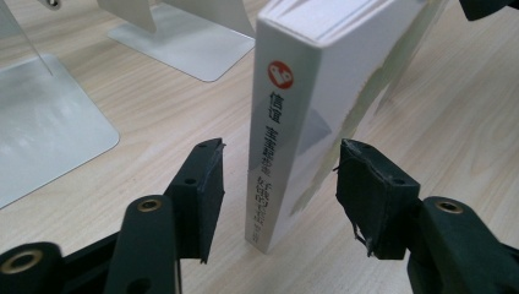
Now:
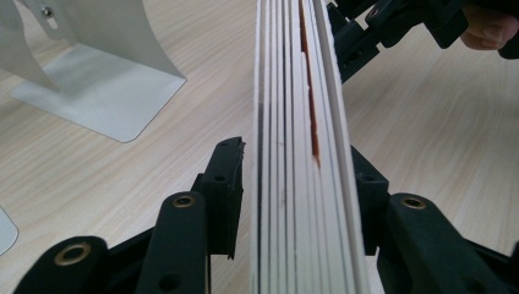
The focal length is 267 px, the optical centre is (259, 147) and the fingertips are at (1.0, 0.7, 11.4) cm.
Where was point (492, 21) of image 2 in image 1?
out of view
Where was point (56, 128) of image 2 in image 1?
[147, 64]
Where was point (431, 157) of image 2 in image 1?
[490, 130]
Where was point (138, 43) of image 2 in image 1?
[222, 6]
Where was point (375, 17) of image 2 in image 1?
out of view
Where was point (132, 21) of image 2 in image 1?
out of view
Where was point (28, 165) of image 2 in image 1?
[125, 89]
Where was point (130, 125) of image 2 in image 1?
[210, 69]
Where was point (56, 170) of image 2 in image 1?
[149, 96]
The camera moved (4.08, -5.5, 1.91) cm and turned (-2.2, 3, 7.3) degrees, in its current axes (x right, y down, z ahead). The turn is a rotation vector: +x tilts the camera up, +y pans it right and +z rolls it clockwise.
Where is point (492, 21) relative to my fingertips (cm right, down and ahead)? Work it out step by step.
Match in image 1: out of view, so can't triangulate
Estimated depth ~ 14.4 cm
Right of the camera ~ 12.7 cm
Down from the camera ~ -6.9 cm
From the fingertips = (right, down, depth) - fingertips = (12.7, -6.9, 14.4) - (1.0, 0.7, 11.4) = (11.7, -7.6, 3.0) cm
Would the fingertips close on that exact spot? no
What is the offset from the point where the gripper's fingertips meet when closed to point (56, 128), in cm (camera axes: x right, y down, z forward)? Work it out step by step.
Match in image 1: (147, 64)
Lens distortion: small
Without the rotation = (147, 64) rotated by (2.2, -3, -7.3) degrees = (118, 67)
Parallax in x = 118 - 56 = 62 px
Pixels from centre = 118 - 259 = -141 px
Depth = (focal length * move right - pixels from centre * move ahead) / parallax = (267 * 4.08 - (-141) * 1.91) / 62 = (1089.36 - (-269.31)) / 62 = 1358.67 / 62 = 21.9 cm
Right of the camera ~ -16.8 cm
Down from the camera ~ -1.6 cm
From the fingertips = (right, down, depth) - fingertips = (-16.8, -1.6, 21.9) - (1.0, 0.7, 11.4) = (-17.8, -2.3, 10.5) cm
Would the fingertips close on that exact spot? no
